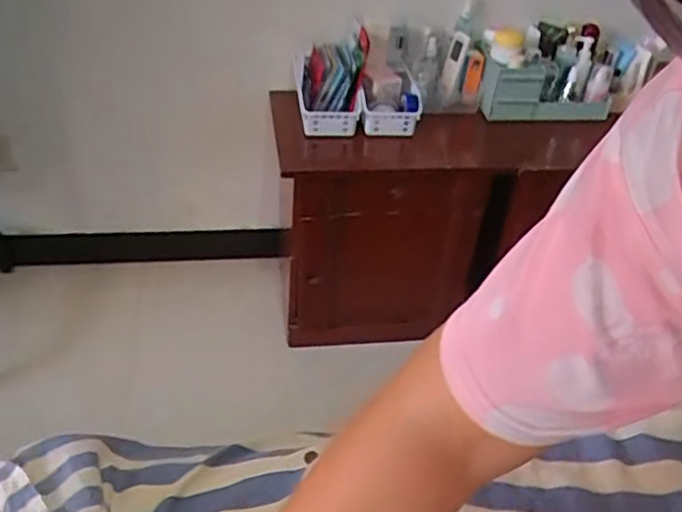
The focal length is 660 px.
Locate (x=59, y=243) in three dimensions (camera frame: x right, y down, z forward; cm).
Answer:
(-66.3, -3.0, 154.5)

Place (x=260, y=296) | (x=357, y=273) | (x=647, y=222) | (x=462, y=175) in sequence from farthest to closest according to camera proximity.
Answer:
1. (x=260, y=296)
2. (x=357, y=273)
3. (x=462, y=175)
4. (x=647, y=222)

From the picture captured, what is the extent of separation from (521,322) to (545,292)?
20 millimetres

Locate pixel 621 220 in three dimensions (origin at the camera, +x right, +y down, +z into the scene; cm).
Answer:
(12.9, -1.7, 30.2)

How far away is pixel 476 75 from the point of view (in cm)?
135.0

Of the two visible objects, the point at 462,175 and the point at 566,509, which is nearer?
the point at 566,509

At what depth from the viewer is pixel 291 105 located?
1368 mm

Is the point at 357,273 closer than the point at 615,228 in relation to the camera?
No

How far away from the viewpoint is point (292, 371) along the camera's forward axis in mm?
1446

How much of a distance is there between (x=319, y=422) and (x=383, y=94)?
70.7cm

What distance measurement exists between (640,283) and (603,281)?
0.68 inches

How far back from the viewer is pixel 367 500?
15.42 inches

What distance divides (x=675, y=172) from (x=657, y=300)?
0.193 feet

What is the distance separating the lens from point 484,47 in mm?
1364

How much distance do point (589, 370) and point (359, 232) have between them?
95.9cm

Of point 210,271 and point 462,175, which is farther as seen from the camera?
point 210,271

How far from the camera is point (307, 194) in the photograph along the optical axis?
46.79 inches

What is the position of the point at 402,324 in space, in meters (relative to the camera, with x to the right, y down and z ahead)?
(0.132, 0.147, 1.406)

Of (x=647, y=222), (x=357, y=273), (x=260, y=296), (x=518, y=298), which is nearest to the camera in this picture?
(x=647, y=222)

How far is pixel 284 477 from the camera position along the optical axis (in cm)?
74.8

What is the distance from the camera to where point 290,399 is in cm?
143.5

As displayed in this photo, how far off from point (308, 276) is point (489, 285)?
0.971 metres

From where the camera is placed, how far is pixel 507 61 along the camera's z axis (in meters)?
1.337
